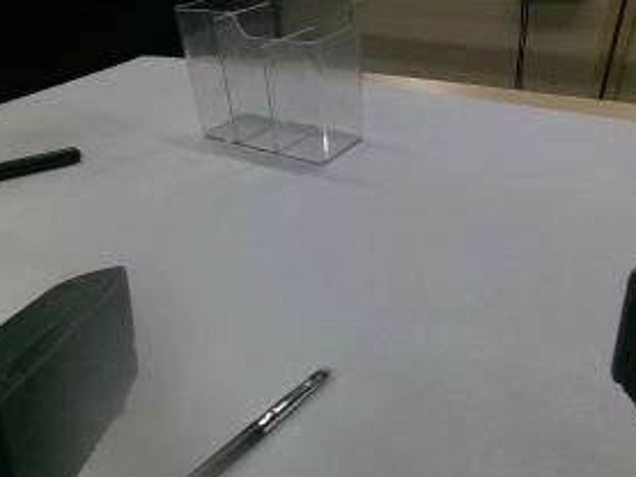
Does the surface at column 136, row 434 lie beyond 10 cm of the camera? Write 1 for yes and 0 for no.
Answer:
1
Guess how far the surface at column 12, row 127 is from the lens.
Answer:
48.5 cm
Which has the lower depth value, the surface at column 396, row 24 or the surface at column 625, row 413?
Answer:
the surface at column 625, row 413
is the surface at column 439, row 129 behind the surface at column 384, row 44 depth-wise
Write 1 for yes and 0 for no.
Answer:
0
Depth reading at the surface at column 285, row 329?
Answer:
22.4 cm
